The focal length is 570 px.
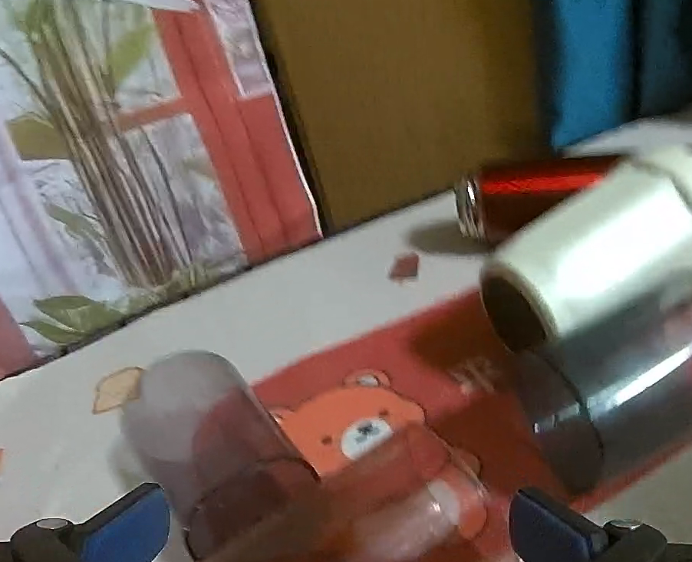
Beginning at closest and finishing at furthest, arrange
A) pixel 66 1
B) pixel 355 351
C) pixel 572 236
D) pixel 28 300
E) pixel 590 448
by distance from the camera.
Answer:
pixel 590 448 → pixel 572 236 → pixel 355 351 → pixel 66 1 → pixel 28 300

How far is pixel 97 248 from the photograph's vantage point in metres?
0.569

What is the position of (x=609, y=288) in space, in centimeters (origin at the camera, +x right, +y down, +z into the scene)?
(11.7, 0.1, 23.6)

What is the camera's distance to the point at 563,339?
0.210 metres

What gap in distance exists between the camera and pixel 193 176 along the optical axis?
1.918ft

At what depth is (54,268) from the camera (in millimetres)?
559

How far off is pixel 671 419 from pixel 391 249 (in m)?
0.266

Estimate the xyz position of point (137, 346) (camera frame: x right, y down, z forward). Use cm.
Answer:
(-15.9, 4.7, 41.4)

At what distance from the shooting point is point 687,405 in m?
0.194

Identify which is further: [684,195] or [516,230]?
[516,230]

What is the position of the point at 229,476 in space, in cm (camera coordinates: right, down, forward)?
(-4.3, 7.1, 19.7)

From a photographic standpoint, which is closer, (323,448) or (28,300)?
(323,448)

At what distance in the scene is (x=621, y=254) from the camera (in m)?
0.241

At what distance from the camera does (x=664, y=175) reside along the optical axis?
0.847ft

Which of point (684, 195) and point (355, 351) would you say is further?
point (355, 351)

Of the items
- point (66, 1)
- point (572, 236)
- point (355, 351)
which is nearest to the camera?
point (572, 236)

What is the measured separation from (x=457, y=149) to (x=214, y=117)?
26.6 centimetres

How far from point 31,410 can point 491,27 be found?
1.835 ft

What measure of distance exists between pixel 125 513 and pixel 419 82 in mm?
555

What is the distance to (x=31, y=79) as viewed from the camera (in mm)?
465

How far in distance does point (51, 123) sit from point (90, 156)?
0.056 meters

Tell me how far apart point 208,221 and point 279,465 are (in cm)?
44.7

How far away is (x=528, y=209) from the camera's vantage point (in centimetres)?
35.4
